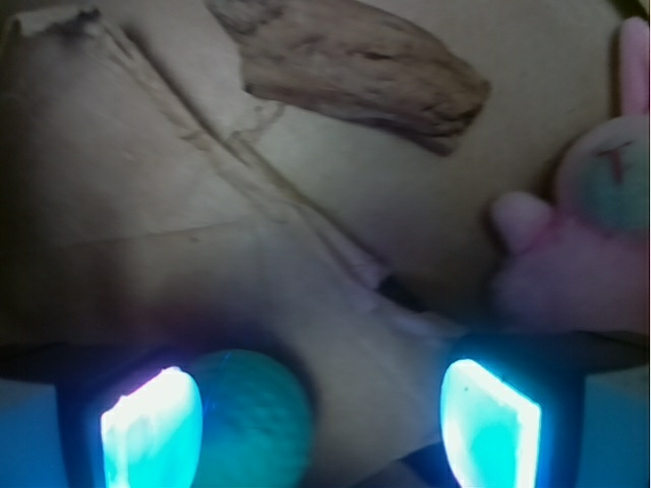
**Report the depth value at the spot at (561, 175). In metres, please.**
Roughly 0.076m.

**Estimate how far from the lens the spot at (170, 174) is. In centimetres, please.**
Roughly 8.4cm.

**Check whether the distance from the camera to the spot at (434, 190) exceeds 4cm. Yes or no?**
Yes.

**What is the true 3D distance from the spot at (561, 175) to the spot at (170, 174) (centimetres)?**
Roughly 9.6cm.

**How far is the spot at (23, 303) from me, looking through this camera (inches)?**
Roughly 3.8in.

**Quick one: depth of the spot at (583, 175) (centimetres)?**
Roughly 6.6cm.

